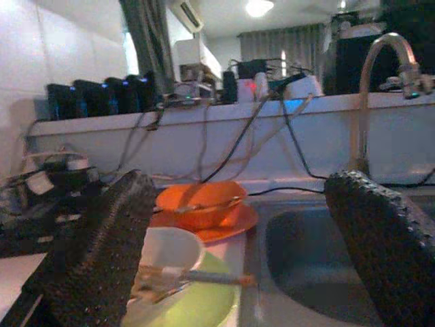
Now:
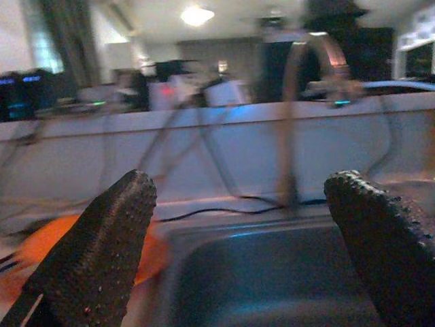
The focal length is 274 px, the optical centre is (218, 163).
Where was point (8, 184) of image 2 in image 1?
[130, 161]
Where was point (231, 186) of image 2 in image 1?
[307, 168]
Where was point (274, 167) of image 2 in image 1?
[347, 152]
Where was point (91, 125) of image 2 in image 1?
[193, 115]
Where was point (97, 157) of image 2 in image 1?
[197, 141]
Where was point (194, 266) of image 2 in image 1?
[278, 229]
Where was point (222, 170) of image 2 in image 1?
[300, 154]
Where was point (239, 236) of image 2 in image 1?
[315, 209]
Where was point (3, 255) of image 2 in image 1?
hidden
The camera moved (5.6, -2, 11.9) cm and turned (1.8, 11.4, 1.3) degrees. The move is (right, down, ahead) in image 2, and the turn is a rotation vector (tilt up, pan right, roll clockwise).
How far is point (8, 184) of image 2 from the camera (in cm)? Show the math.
Match in image 1: (130, 161)
Lens distortion: small
Without the rotation = (130, 161) rotated by (-1.8, -11.4, -1.3) degrees = (65, 173)
Disparity in x = 65 - 8 = 57 px
Pixels from centre = 65 - 218 = -153 px
Depth = (focal length * move right - pixels from centre * move ahead) / disparity = (274 * 5.6 - (-153) * 11.9) / 57 = (1534.4 - (-1820.7)) / 57 = 3355.1 / 57 = 58.9 cm
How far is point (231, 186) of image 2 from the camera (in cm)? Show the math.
Match in image 1: (307, 168)
Lens distortion: small
Without the rotation = (307, 168) rotated by (-1.8, -11.4, -1.3) degrees = (250, 175)
Disparity in x = 250 - 231 = 19 px
Pixels from centre = 250 - 218 = 32 px
Depth = (focal length * move right - pixels from centre * move ahead) / disparity = (274 * 5.6 - 32 * 11.9) / 19 = (1534.4 - 380.8) / 19 = 1153.6 / 19 = 60.7 cm
